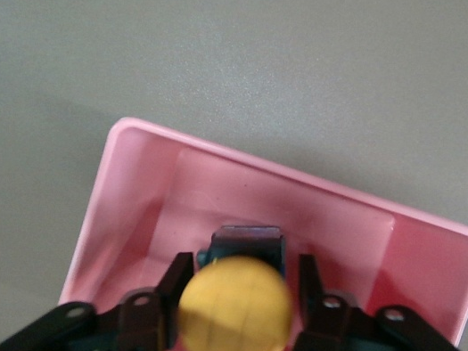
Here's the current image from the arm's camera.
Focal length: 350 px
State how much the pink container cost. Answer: Can't tell from the photo.
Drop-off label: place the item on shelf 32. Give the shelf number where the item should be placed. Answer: The item should be placed on shelf 32.
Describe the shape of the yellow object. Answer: The yellow object looks round.
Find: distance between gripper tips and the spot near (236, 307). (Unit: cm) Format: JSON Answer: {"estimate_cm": 4.8}
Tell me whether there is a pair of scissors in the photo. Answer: No, there is no pair of scissors in view.
